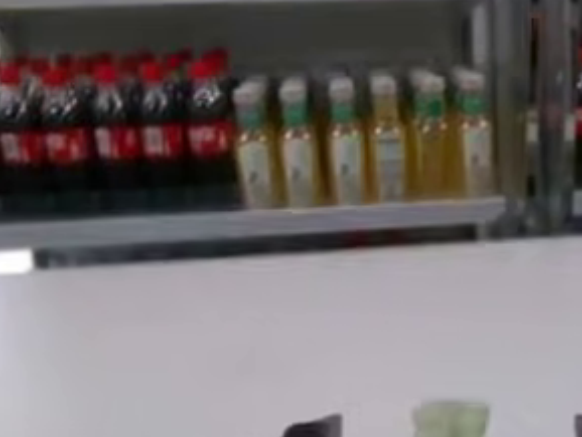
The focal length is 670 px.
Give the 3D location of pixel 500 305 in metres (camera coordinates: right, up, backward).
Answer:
(0.156, -0.064, -0.474)

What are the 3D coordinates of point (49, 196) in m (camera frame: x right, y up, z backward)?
(-0.371, 0.031, -1.144)

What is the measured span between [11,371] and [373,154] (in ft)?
2.421

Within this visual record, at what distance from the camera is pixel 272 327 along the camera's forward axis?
47.5cm

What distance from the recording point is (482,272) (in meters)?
0.536

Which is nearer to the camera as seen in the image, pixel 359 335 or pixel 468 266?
pixel 359 335

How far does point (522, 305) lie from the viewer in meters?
0.470

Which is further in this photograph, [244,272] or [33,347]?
[244,272]

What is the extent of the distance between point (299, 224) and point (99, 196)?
0.317m

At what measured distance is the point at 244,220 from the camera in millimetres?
1102

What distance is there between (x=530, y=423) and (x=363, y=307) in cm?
18.8

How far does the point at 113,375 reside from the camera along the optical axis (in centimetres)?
43.0

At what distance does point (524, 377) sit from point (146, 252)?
1.039 metres

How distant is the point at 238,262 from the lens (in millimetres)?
619

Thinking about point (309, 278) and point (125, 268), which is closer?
point (309, 278)

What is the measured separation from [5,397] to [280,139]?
744mm

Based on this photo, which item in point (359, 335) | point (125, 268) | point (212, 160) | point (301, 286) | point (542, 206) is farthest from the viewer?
point (212, 160)

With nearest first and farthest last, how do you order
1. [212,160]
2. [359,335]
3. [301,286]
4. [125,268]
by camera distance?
[359,335]
[301,286]
[125,268]
[212,160]

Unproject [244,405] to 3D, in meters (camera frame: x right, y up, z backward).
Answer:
(-0.025, -0.105, -0.376)

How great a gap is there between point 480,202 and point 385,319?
65.0cm

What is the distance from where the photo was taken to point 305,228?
1109mm

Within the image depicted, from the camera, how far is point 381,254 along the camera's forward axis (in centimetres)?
59.9

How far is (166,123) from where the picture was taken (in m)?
1.097
